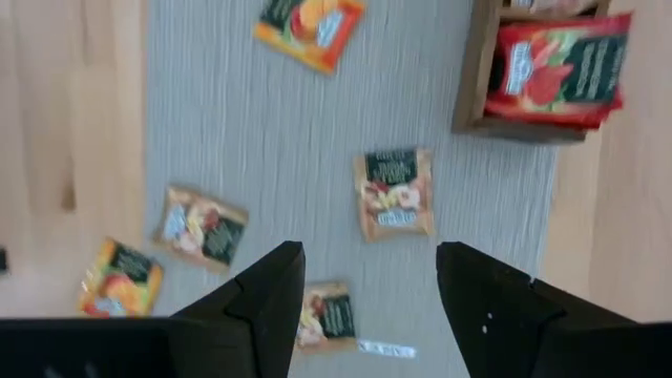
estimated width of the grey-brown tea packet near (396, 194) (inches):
2.5
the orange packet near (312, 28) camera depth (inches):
11.5
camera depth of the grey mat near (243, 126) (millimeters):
306
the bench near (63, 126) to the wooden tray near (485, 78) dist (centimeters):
36.9
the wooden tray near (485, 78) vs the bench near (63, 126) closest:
wooden tray
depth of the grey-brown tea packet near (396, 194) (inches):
11.9
